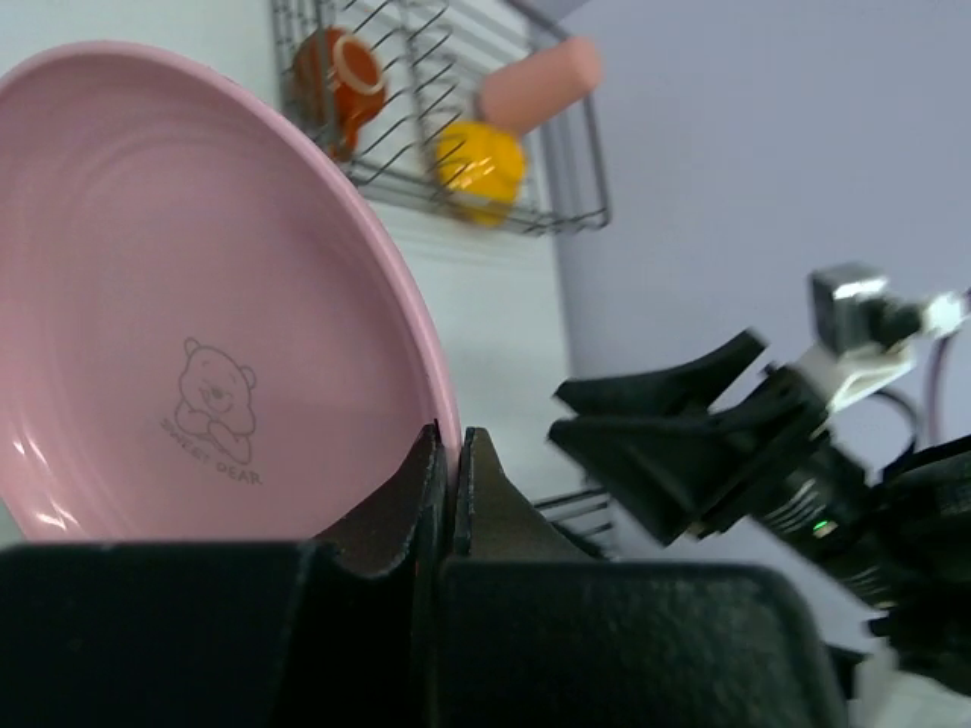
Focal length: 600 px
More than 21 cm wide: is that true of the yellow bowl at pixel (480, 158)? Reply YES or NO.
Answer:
NO
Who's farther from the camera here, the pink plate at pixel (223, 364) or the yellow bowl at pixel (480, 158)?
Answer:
The yellow bowl
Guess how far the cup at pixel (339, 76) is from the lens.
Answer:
48.0 cm
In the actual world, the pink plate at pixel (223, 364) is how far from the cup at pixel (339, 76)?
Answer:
39.5 cm
